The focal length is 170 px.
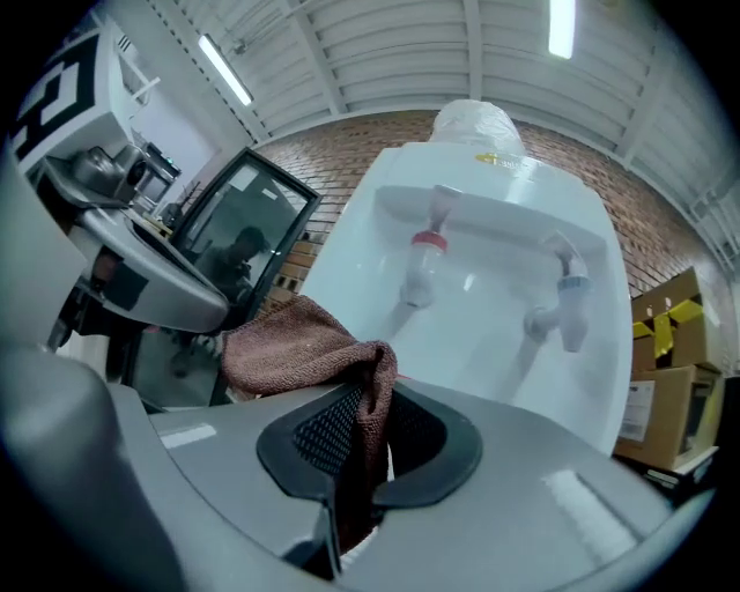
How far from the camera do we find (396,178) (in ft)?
0.52

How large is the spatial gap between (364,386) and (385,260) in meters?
0.11

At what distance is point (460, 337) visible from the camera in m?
0.13

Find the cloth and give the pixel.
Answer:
(289,353)

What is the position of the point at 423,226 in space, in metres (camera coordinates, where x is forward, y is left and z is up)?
(0.170, -0.052, 0.067)

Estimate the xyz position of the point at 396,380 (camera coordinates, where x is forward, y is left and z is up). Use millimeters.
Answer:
(92, -13, -51)

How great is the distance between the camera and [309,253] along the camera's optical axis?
72.7 centimetres

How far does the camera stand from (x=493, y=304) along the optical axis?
0.420ft

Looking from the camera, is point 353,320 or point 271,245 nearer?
point 353,320

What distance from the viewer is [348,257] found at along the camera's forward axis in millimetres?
148

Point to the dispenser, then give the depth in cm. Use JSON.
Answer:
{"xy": [497, 301], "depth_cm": 12.8}

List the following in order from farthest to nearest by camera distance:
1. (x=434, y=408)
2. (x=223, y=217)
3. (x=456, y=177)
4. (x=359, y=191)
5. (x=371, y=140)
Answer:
(x=371, y=140) → (x=223, y=217) → (x=359, y=191) → (x=456, y=177) → (x=434, y=408)

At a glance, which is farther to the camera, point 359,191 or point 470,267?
point 359,191

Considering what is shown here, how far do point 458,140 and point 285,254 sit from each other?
56.6 cm

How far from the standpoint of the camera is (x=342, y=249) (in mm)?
146

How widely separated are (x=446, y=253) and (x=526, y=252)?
3.18 inches

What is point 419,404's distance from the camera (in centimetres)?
6.9

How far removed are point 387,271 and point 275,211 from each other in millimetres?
606

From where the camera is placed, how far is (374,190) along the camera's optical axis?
0.537 ft
